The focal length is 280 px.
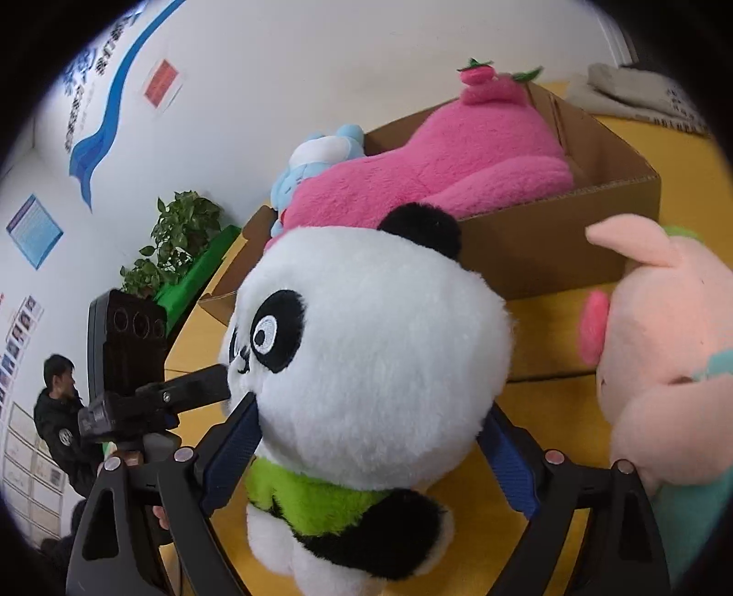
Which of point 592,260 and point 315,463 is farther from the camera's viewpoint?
point 592,260

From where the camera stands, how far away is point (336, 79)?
0.638 meters

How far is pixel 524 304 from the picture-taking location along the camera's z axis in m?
0.193

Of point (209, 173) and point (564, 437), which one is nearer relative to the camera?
point (564, 437)

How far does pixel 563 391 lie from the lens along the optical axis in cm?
14.0

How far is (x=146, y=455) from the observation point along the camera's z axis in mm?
145

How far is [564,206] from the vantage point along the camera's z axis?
12.5 cm

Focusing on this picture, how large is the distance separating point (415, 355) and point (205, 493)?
8.1 cm

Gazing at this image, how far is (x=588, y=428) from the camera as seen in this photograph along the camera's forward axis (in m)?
0.117

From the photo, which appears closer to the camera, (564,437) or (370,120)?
(564,437)

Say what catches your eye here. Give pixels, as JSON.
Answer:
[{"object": "pig", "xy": [664, 367]}]

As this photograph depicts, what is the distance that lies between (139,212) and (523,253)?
198.8 centimetres

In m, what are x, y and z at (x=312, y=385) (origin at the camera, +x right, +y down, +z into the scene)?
(-0.020, 0.025, 0.097)

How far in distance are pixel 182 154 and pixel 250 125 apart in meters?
0.420

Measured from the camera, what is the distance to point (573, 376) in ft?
0.468

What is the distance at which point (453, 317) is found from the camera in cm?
9.7

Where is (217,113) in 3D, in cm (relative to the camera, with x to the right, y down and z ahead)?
(-57.3, -76.5, 75.1)

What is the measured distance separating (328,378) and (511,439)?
2.66 inches
